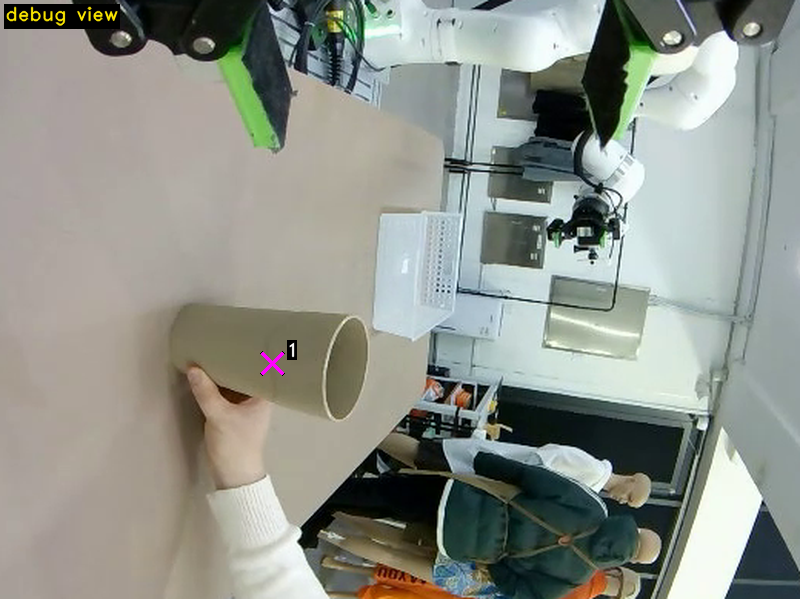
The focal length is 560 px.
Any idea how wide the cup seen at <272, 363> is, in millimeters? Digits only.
71
